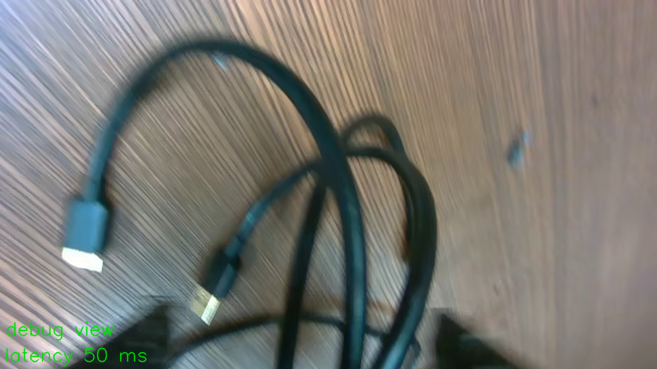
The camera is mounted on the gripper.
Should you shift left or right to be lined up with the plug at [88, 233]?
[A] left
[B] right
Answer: [A] left
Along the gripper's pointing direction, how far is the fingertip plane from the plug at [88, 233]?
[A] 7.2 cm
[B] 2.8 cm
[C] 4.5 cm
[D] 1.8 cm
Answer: [C] 4.5 cm
